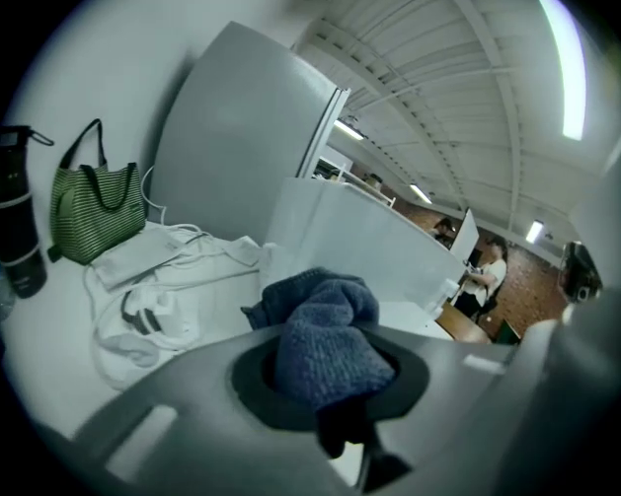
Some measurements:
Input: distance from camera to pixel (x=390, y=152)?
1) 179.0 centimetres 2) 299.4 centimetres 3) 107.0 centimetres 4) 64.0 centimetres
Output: 2
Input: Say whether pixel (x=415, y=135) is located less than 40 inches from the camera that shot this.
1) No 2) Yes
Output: 1
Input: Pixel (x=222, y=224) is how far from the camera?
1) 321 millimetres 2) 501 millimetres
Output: 2
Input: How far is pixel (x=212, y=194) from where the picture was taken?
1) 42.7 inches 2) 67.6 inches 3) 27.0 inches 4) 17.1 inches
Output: 4
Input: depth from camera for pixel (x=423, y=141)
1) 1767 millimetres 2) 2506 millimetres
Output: 1
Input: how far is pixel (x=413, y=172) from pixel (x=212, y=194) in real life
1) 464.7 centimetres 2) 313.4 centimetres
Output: 1
